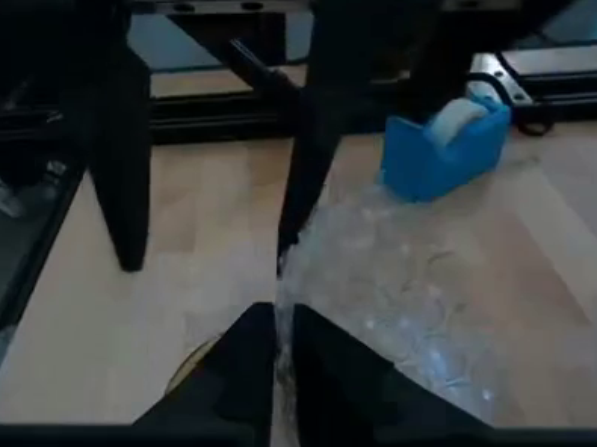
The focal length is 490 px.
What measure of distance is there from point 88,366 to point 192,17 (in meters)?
0.231

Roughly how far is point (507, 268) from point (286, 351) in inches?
12.66

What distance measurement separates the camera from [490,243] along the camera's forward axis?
39.5 centimetres

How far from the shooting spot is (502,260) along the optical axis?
38.0 centimetres

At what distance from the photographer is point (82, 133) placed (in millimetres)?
134

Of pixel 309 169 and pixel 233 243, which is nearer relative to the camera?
pixel 309 169

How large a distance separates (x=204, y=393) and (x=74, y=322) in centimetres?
30.2

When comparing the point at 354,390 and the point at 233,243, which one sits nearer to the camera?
the point at 354,390

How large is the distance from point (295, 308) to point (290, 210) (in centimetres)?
4.4

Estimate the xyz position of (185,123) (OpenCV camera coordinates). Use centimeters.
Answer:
(-12.3, -10.8, 52.0)

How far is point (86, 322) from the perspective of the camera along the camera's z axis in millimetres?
323

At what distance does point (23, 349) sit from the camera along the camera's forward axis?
0.302 meters

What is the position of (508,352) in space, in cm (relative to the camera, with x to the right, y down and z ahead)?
(12.6, 7.9, 31.3)

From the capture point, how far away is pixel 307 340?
0.083m

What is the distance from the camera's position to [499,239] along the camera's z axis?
39.9 centimetres

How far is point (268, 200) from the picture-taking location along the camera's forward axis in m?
0.440
